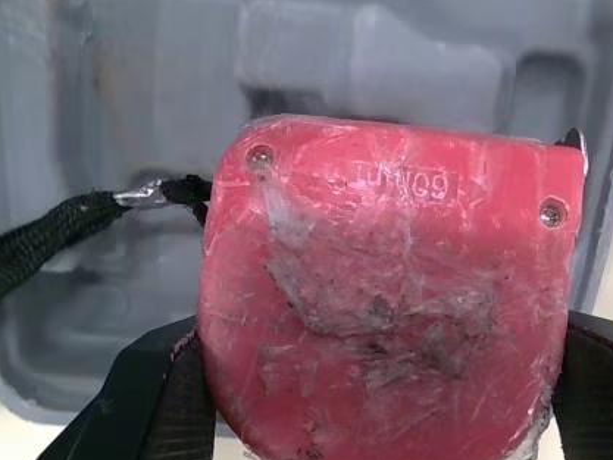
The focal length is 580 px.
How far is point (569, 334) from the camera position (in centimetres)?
8.8

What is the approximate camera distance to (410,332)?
0.271ft

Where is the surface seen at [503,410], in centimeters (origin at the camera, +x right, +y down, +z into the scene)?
(2.8, 2.6, 8.0)

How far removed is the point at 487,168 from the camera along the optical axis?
8.6cm

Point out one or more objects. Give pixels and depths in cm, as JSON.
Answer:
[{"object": "red tape measure", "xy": [381, 325], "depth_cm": 8.3}]

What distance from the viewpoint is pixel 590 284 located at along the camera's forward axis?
10.8 cm

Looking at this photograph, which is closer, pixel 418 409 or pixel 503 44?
pixel 418 409

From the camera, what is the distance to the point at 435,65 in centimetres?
10.3

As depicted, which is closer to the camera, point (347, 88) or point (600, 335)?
point (600, 335)

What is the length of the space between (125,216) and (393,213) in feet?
0.180

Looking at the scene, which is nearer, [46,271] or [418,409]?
[418,409]

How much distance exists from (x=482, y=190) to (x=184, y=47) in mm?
59

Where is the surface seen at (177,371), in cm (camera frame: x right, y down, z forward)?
(-1.8, 1.9, 7.8)

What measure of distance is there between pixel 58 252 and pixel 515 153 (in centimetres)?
8.1

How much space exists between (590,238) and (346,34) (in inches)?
2.34

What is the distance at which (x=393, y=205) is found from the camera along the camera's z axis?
85mm

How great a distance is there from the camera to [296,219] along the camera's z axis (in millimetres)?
86

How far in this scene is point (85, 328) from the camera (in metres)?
0.116
